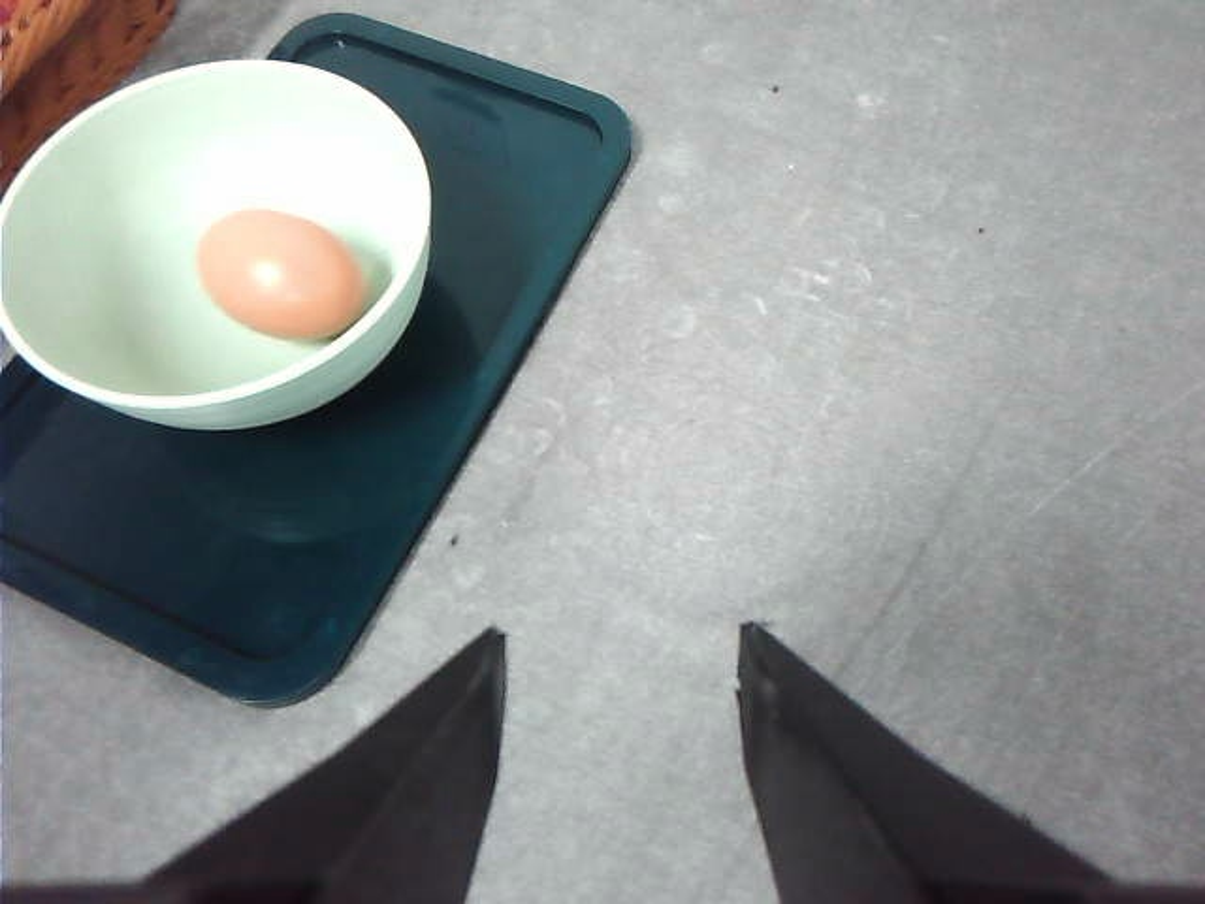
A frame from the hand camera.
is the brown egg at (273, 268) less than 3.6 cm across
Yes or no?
no
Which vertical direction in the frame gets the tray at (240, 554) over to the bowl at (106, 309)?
up
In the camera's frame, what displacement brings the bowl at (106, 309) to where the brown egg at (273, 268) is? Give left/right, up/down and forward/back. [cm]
right: 5.9 cm, up: 1.3 cm, back: 0.7 cm
